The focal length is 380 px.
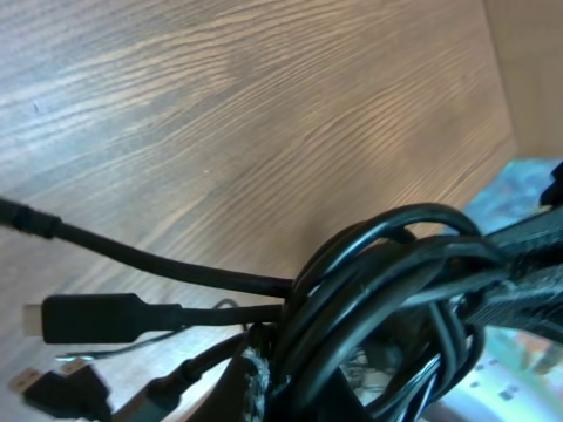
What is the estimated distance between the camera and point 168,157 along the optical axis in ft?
1.294

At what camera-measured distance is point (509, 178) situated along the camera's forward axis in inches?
32.82

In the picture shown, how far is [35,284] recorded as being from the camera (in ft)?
1.109

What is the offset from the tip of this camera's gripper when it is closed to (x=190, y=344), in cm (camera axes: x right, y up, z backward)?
(-10.1, -11.2, -32.3)

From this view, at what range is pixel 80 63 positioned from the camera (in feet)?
1.138

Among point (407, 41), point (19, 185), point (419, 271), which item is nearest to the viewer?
point (419, 271)

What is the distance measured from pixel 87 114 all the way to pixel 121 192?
0.077 metres

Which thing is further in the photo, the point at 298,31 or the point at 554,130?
the point at 554,130

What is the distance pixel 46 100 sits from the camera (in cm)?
33.4

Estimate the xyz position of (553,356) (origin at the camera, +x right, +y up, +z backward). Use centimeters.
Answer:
(73.3, -39.4, -99.6)

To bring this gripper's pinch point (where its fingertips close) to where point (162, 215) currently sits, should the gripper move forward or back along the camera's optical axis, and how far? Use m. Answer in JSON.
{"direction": "forward", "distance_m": 0.299}

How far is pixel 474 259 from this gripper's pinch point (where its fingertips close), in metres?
0.059

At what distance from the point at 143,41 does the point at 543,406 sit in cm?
49.7

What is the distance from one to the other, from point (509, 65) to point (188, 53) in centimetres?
62.5

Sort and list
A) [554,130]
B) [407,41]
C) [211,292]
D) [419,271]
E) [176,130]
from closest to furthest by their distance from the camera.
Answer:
[419,271]
[176,130]
[211,292]
[407,41]
[554,130]

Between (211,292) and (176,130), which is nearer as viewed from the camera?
(176,130)

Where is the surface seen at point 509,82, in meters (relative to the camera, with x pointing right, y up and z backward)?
(0.444, 0.250, -0.723)

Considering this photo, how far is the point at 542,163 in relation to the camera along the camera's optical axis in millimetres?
762

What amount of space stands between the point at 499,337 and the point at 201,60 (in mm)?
1148

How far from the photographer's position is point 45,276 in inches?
13.47

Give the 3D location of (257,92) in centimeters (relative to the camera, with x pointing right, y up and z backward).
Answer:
(-2.8, 13.8, -44.4)

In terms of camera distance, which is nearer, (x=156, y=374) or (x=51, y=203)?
(x=51, y=203)

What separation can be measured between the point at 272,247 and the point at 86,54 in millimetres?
277

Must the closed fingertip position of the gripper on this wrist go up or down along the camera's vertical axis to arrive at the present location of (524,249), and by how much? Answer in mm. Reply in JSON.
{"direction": "up", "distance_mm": 23}

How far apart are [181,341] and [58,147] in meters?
0.229

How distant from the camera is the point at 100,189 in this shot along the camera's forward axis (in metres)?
0.362

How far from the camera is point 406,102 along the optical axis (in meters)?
0.583
